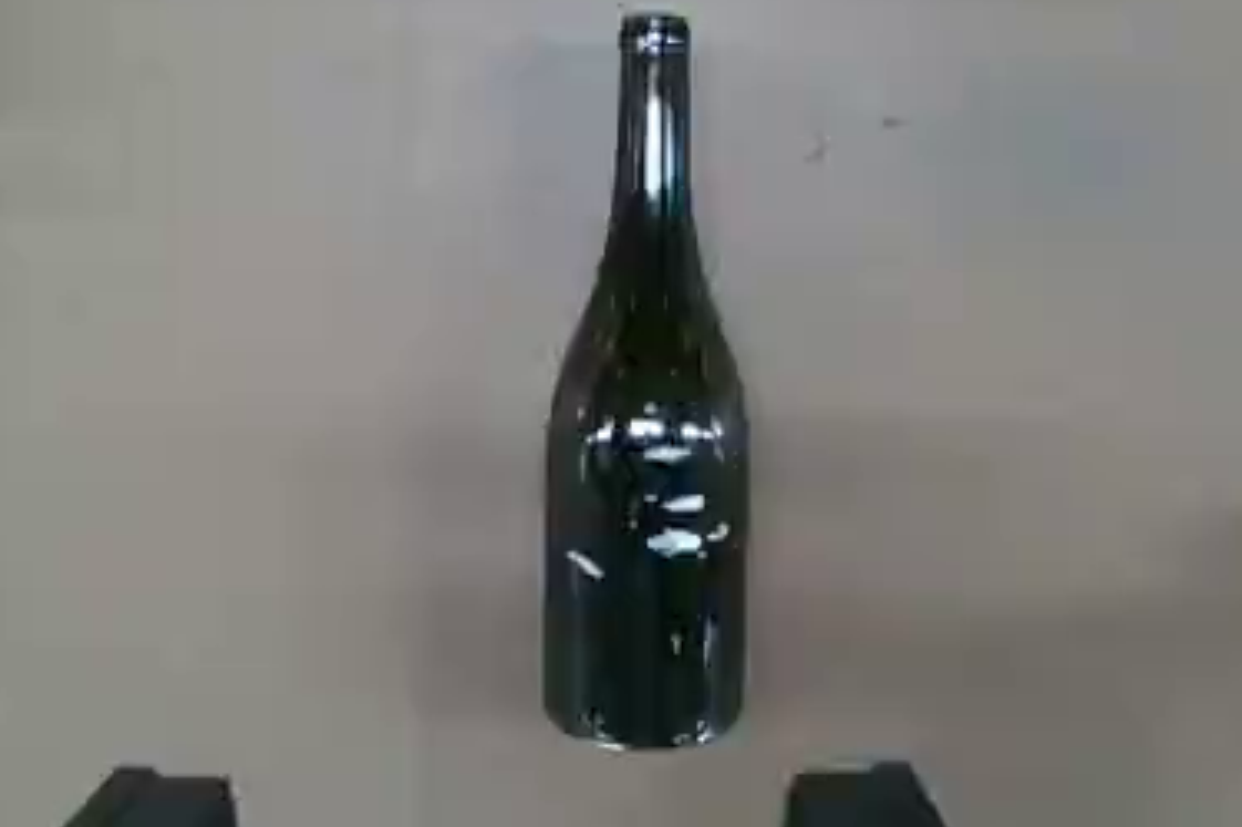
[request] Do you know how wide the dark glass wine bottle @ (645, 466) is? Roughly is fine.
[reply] 7 centimetres
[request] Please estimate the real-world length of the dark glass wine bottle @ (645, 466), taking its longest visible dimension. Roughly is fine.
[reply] 30 centimetres
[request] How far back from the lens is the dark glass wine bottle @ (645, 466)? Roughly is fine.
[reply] 51 centimetres
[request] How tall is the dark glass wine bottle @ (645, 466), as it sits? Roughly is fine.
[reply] 8 centimetres
